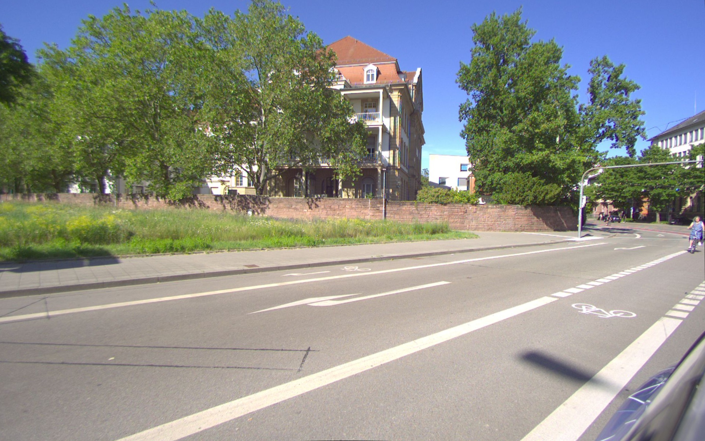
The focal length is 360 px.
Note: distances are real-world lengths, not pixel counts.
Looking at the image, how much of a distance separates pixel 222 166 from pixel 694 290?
117 ft

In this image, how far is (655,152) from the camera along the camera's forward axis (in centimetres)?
7359

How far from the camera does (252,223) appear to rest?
55.6 feet

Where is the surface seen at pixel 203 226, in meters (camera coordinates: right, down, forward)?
(-5.53, 0.38, 13.97)

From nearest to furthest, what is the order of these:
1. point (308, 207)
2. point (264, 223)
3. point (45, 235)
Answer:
point (45, 235)
point (264, 223)
point (308, 207)

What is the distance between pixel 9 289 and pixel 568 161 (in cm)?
3551

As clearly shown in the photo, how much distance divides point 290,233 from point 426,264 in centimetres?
642

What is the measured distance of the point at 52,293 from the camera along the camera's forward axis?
663 centimetres

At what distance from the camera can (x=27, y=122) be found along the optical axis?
3388 cm

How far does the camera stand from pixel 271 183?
46251 mm

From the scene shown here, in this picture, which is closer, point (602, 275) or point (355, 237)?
point (602, 275)

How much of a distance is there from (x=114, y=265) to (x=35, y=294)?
2.33m

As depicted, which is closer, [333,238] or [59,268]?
[59,268]

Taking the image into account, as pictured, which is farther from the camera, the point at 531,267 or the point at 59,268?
the point at 531,267

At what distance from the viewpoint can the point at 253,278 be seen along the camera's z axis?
8.50 metres

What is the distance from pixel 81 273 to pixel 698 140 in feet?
328

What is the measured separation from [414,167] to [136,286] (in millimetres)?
48411

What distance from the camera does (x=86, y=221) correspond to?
36.0 ft

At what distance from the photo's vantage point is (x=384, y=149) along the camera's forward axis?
42531mm

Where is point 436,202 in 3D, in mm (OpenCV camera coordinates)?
(7279, -1117, 30017)

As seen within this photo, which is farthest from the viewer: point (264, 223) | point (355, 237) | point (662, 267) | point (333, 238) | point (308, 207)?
point (308, 207)

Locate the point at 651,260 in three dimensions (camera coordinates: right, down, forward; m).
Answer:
(11.07, 1.54, 13.26)

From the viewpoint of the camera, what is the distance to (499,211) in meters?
31.2
